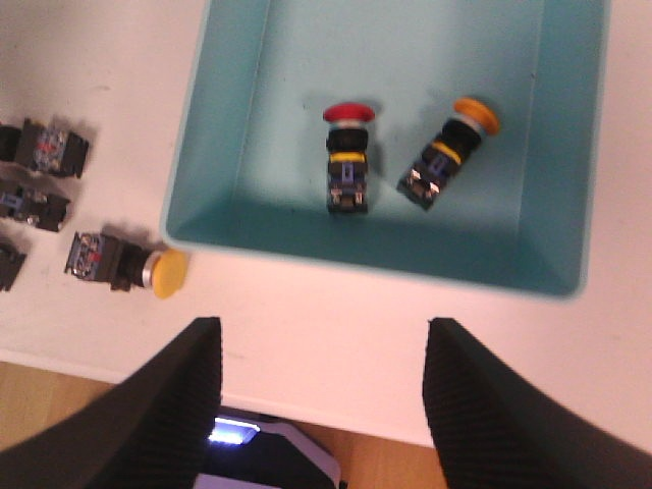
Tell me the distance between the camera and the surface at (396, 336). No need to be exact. 379 millimetres
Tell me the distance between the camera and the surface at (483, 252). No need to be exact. 380 millimetres
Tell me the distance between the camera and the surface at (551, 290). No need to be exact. 290 millimetres
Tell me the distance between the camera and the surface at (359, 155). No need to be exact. 355 millimetres
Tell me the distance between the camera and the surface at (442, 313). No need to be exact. 378 millimetres
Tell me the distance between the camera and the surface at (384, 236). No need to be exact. 388 millimetres
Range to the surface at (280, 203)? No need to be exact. 398 millimetres
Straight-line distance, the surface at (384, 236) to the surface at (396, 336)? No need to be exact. 76 millimetres
